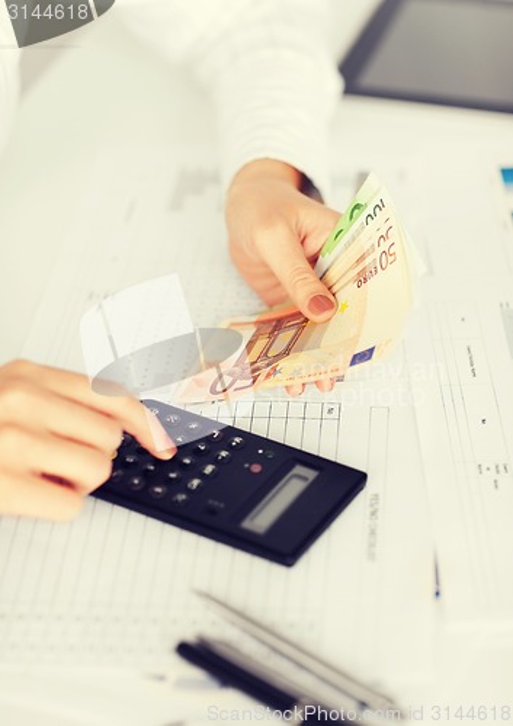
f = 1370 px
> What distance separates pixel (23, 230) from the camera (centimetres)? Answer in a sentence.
Pixel (23, 230) has a depth from the camera of 80.6 cm.
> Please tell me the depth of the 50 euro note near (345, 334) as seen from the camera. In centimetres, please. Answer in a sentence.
The depth of the 50 euro note near (345, 334) is 66.9 cm.
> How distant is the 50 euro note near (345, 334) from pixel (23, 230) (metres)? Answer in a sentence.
The Euclidean distance from pixel (23, 230) to the 50 euro note near (345, 334) measures 0.235 m.
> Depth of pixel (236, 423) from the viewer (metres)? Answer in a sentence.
The distance between the lens and pixel (236, 423) is 0.652 m.
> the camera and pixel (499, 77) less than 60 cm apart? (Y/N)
N
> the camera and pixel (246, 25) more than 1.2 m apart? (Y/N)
N
